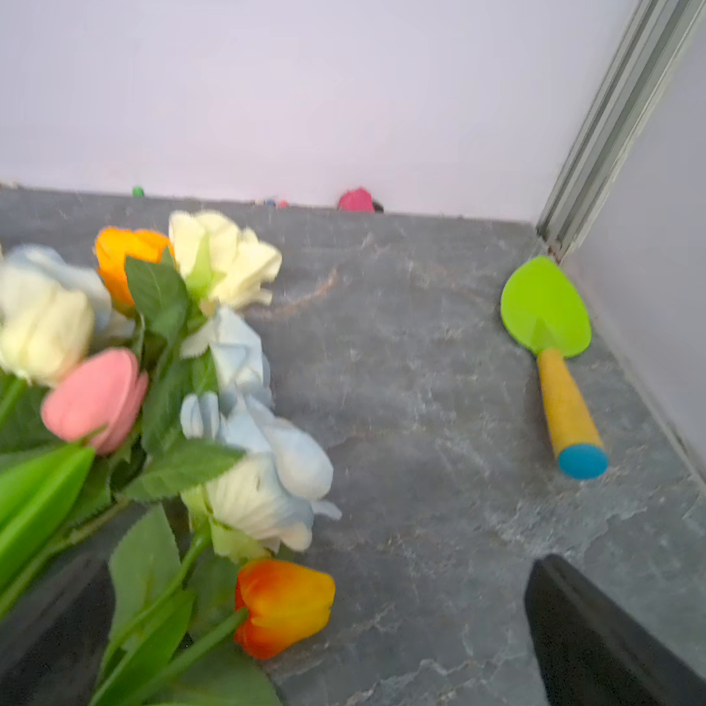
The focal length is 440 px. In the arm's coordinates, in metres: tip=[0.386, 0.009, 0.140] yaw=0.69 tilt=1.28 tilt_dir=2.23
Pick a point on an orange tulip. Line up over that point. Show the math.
Orange tulip: at (283, 593)
Spot straight below the gripper: (290, 704)
Offset right in the image: about -0.006 m
Offset up in the image: about 0.028 m
Image right, in the arm's axes = (cos(yaw), sin(yaw)) = (cos(0.69), sin(0.69)) = (0.771, 0.637)
Image up, in the arm's axes = (-sin(yaw), cos(yaw)) = (-0.637, 0.771)
Move = offset right * image right + offset up * image up = -0.006 * (0.771, 0.637) + 0.028 * (-0.637, 0.771) = (-0.022, 0.018) m
Goal = tip + move = (0.386, 0.009) + (-0.022, 0.018) = (0.364, 0.027) m
Distance to move = sqrt((-0.022)^2 + 0.018^2) = 0.028 m
Lined up before moving (within 0.02 m)? 0.028 >= 0.02, so no
